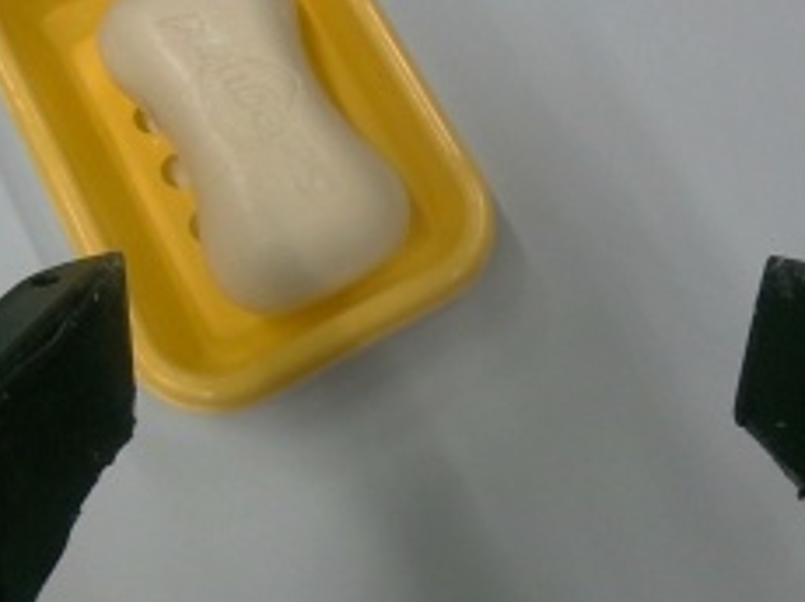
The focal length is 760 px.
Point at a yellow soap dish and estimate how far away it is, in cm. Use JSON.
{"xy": [218, 355], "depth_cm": 18.4}
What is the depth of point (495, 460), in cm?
20.7
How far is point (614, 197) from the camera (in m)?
0.228
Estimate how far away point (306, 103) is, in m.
0.181
